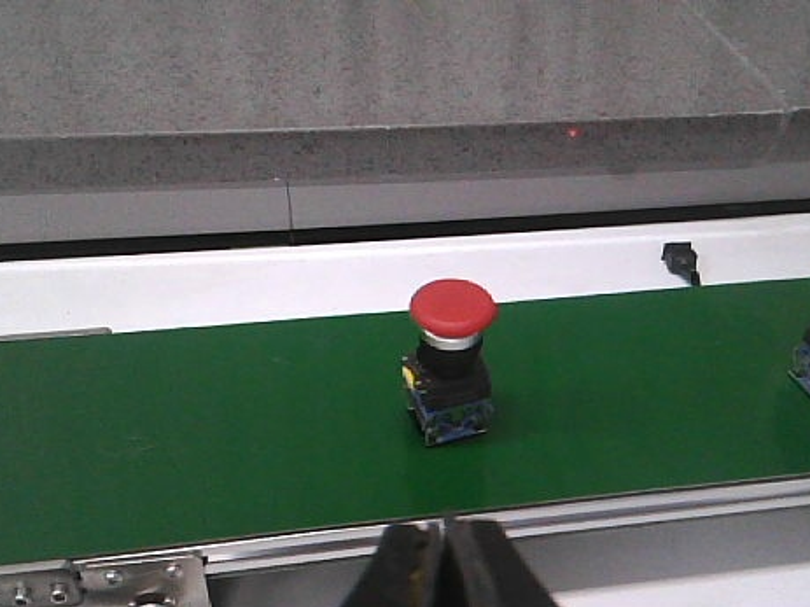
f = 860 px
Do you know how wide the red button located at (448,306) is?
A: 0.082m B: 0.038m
B
